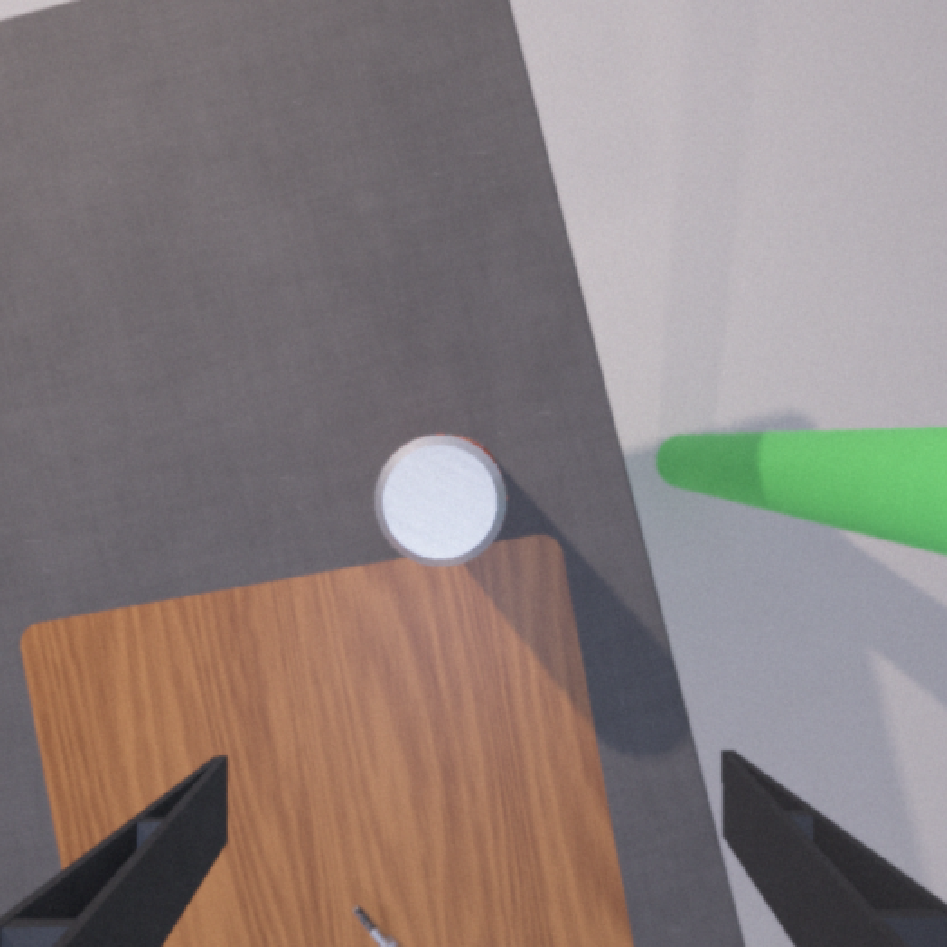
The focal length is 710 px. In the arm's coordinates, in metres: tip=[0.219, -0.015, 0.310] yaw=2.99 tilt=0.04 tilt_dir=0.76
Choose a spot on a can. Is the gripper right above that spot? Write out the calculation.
Can: pixel (440, 499)
Where the gripper would land: (482, 564)
Gap right in the image ≈ -0.016 m
Gap up in the image ≈ 0.049 m
Image right, in the arm's axes = (cos(yaw), sin(yaw)) = (cos(2.99), sin(2.99)) = (-0.989, 0.151)
Image up, in the arm's axes = (-sin(yaw), cos(yaw)) = (-0.151, -0.989)
Move = gap right * image right + gap up * image up = -0.016 * (-0.989, 0.151) + 0.049 * (-0.151, -0.989) = (0.008, -0.051) m
New position = tip + move = (0.219, -0.015) + (0.008, -0.051) = (0.227, -0.066) m
Distance to move = sqrt(0.008^2 + (-0.051)^2) = 0.052 m
Lined up (within 0.02 m)? 0.052 >= 0.02, so no
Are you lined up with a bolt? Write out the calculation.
Bolt: pixel (384, 942)
Where the gripper would land: (482, 564)
Gap right in the image ≈ -0.060 m
Gap up in the image ≈ -0.219 m
Image right, in the arm's axes = (cos(yaw), sin(yaw)) = (cos(2.99), sin(2.99)) = (-0.989, 0.151)
Image up, in the arm's axes = (-sin(yaw), cos(yaw)) = (-0.151, -0.989)
Move = gap right * image right + gap up * image up = -0.060 * (-0.989, 0.151) + (-0.219) * (-0.151, -0.989) = (0.092, 0.208) m
New position = tip + move = (0.219, -0.015) + (0.092, 0.208) = (0.311, 0.193) m
Distance to move = sqrt(0.092^2 + 0.208^2) = 0.227 m
Lined up (within 0.02 m)? 0.227 >= 0.02, so no
